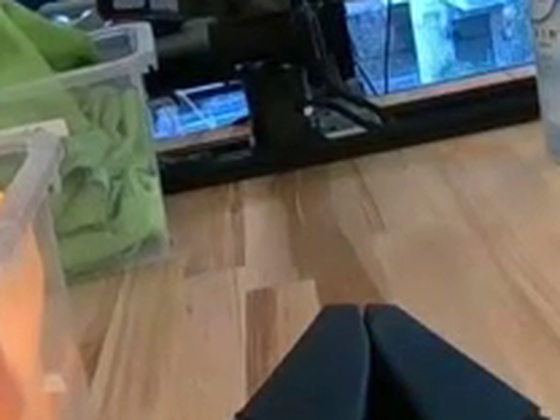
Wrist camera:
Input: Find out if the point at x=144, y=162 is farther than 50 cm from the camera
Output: Yes
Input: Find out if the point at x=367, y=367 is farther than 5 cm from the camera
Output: Yes
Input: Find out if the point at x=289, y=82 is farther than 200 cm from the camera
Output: No
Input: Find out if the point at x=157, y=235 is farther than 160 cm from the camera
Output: No
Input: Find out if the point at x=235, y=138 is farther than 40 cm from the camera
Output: Yes
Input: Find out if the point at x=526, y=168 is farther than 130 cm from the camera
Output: No
